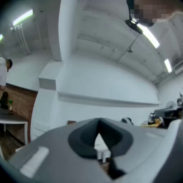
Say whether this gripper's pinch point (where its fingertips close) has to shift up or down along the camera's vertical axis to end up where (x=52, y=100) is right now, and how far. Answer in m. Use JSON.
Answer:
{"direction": "down", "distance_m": 0.100}

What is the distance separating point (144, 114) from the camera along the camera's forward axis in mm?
1305

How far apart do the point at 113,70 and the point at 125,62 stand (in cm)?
95.6

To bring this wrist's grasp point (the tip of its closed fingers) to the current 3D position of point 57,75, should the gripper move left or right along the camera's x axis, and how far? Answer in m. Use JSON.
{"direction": "left", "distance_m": 0.651}

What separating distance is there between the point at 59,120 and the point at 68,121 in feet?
0.59

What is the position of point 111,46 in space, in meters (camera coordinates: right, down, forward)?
(0.645, -1.551, 1.428)

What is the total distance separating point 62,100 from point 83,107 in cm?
46.6

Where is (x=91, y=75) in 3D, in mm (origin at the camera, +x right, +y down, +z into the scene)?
(-17, -388, 1284)

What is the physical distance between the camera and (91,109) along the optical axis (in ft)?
3.67

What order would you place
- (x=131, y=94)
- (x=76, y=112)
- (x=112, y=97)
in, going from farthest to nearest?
(x=131, y=94)
(x=112, y=97)
(x=76, y=112)

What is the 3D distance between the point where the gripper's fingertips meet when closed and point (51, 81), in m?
1.09

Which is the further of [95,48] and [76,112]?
[95,48]

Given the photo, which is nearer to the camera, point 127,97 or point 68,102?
point 68,102

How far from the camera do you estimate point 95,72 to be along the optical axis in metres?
1.35

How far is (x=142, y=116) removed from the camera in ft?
4.15

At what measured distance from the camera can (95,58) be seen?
165.7 centimetres

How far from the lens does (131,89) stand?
1411 mm

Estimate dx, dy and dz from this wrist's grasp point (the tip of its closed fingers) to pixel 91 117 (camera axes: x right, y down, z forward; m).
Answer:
(-0.018, 0.480, 0.939)

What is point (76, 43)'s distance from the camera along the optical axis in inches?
57.81

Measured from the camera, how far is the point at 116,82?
1.37m

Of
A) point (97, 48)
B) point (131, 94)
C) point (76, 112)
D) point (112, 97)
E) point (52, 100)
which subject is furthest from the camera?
point (97, 48)

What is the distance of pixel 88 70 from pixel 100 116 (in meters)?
1.15

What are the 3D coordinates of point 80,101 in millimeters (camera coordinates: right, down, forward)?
(-234, 210, 1141)

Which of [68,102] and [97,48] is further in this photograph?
[97,48]

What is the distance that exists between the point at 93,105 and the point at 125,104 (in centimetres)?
94.8

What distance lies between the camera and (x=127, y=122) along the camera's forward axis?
0.92 metres

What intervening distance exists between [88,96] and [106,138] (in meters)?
0.98
